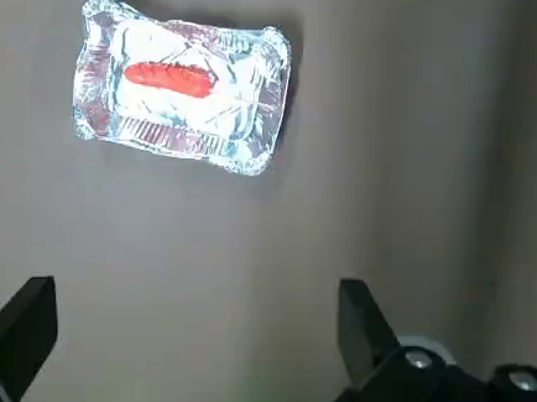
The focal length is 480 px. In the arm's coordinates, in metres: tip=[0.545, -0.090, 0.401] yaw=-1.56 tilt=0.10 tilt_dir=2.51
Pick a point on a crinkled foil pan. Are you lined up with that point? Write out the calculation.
Crinkled foil pan: pixel (264, 115)
Going straight down, the gripper lands at: (245, 105)
Offset right in the picture ~ 0.021 m
Offset up in the picture ~ -0.010 m
Picture right, in the arm's axes = (cos(yaw), sin(yaw)) = (cos(-1.56), sin(-1.56)) = (0.011, -1.000)
Picture up, in the arm's axes = (-sin(yaw), cos(yaw)) = (1.000, 0.011)
Move = offset right * picture right + offset up * picture up = 0.021 * (0.011, -1.000) + (-0.010) * (1.000, 0.011) = (-0.010, -0.021) m
Target = tip + move = (0.545, -0.090) + (-0.010, -0.021) = (0.535, -0.111) m
Length of the move = sqrt((-0.010)**2 + (-0.021)**2) = 0.023 m
Lined up (within 0.02 m)? 0.023 >= 0.02, so no
